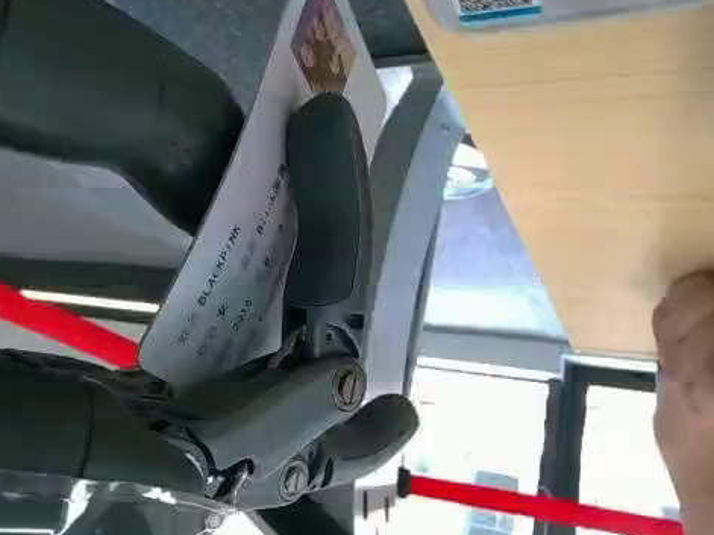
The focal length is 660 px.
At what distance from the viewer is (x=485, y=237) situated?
2286mm

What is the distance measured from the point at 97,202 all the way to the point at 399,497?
5.949ft

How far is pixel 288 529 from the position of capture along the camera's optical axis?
1.062 metres

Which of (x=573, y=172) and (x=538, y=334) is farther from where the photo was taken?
(x=538, y=334)

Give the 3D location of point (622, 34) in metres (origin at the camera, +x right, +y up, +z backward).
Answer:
(0.086, 0.077, -0.219)

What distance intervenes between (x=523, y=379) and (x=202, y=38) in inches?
102.17

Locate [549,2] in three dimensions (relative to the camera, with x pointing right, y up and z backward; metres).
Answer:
(0.049, 0.068, -0.170)

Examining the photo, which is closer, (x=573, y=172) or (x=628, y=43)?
(x=628, y=43)

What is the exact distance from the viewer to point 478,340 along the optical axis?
11.391 ft

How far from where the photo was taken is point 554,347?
11.080 ft

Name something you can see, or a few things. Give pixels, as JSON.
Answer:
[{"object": "thin white card", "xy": [258, 214]}]

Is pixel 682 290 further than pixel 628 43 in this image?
Yes

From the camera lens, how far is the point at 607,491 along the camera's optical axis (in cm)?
327.1

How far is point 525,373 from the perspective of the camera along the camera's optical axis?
3372 mm

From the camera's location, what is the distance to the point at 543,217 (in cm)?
35.8

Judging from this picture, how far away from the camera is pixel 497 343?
343.9 centimetres

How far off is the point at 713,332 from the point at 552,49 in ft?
0.686

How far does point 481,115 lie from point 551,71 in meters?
0.039
